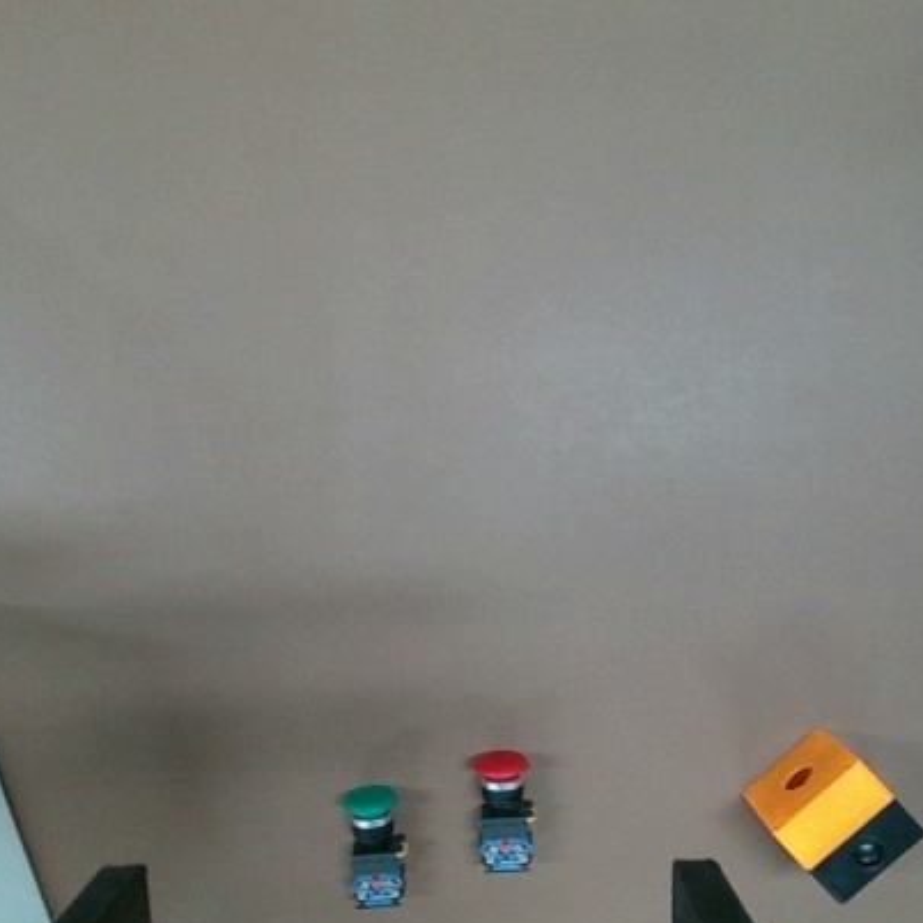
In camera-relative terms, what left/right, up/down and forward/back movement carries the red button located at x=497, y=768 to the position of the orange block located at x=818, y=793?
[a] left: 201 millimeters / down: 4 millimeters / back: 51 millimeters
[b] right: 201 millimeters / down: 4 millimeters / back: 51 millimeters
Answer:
b
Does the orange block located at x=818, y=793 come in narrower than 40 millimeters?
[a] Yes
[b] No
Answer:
b
